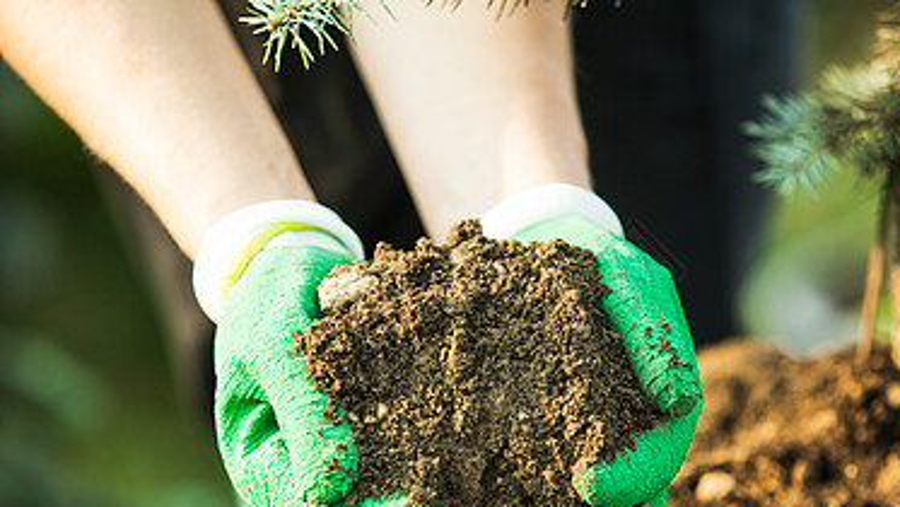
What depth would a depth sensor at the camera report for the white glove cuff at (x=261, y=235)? Somewhere near 63.8 cm.
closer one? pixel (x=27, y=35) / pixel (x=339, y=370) Going with pixel (x=339, y=370).
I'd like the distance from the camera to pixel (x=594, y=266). It's 60.7 cm away.
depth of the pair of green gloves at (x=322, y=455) Somewhere near 55.5 cm.
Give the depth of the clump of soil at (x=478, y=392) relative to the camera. 57.6 cm, roughly.
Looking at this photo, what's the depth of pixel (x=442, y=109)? 71.5 cm, roughly.
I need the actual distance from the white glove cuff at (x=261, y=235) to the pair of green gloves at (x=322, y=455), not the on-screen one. It's about 12.7 cm.
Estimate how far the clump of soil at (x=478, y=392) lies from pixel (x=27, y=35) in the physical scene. I get 27.3 cm.
